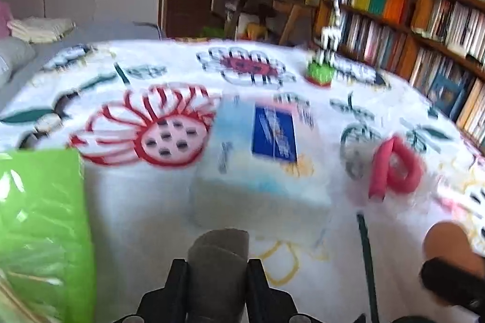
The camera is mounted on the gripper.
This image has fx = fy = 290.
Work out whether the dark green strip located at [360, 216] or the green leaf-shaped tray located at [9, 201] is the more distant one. The dark green strip, I'd say.
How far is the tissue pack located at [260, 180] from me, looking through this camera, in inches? Maybe 6.9 inches.
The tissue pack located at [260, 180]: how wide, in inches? Best guess: 3.3 inches.
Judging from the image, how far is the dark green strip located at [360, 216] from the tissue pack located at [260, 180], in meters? It comes to 0.116 meters.
